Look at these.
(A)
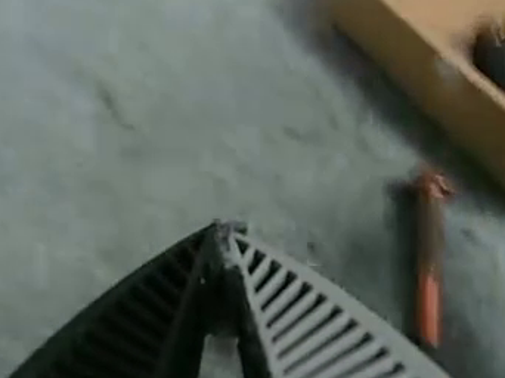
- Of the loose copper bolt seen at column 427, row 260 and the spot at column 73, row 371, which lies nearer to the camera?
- the spot at column 73, row 371
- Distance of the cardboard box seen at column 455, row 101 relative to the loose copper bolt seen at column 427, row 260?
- 0.073 meters
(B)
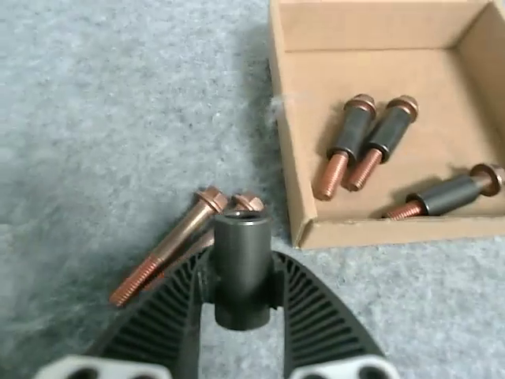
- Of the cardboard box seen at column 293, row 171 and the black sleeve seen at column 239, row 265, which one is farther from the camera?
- the cardboard box
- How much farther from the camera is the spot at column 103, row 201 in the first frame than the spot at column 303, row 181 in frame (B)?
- 0.124 meters
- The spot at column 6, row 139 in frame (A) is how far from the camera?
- 0.300 meters
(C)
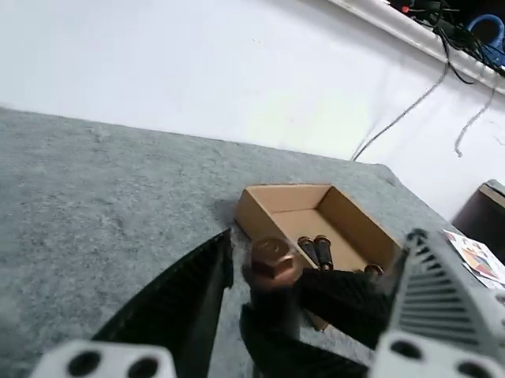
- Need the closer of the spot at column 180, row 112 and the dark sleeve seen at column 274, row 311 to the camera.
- the dark sleeve seen at column 274, row 311
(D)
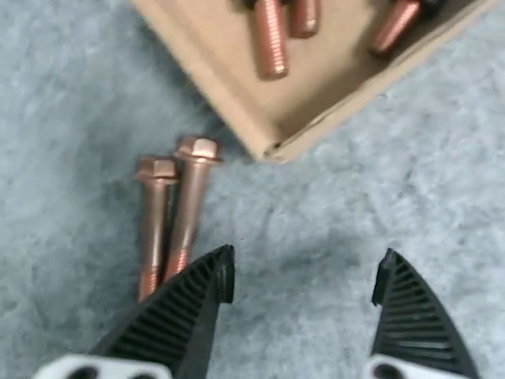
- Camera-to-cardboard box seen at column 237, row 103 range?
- 0.102 meters
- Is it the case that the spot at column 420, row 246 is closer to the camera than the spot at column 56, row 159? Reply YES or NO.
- YES
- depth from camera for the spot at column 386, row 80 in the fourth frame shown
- 0.101 meters
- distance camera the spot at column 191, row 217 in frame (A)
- 0.279 meters
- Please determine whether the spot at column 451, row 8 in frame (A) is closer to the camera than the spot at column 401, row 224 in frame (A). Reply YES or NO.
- NO
